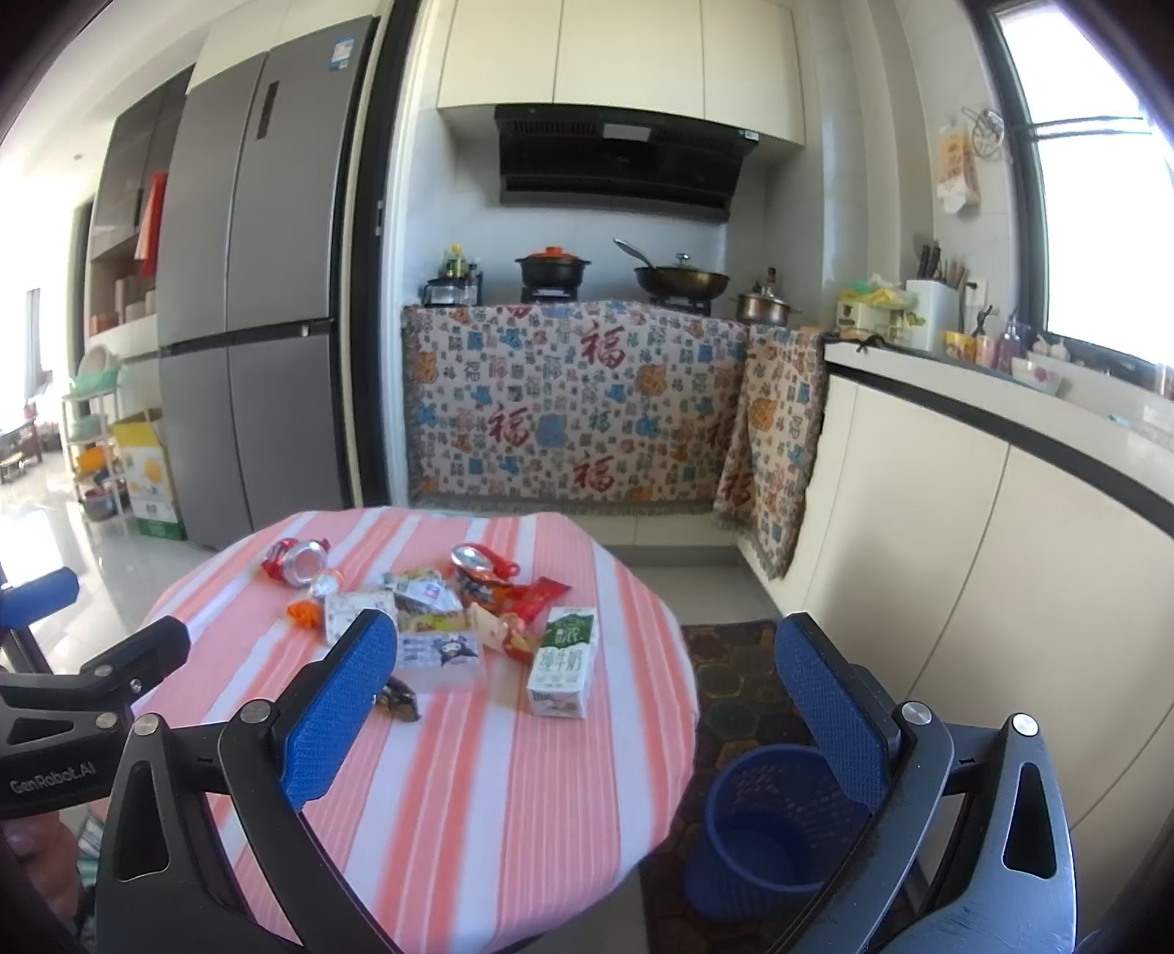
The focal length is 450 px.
Looking at the picture, what's the actual width of the patterned cloth at (x=588, y=405)? Answer: 586 millimetres
How far does the patterned cloth at (x=588, y=405) lie from the point of view of this shot? Answer: 1211 millimetres
What's the depth to the grey fridge at (x=246, y=282)? Answer: 1003 millimetres
